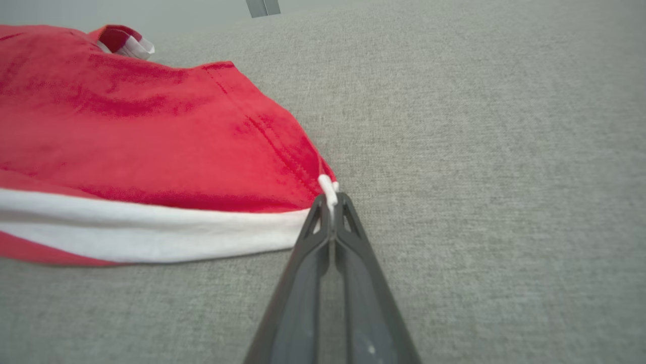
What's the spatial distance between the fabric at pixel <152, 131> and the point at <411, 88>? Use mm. approx. 158 mm
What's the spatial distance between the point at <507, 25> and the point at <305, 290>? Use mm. approx. 238 mm
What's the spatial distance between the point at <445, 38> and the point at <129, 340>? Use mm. approx. 249 mm
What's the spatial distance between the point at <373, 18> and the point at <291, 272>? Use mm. approx. 239 mm
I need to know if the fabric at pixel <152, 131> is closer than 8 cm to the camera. no
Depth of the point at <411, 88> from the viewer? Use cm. approx. 14.9 cm
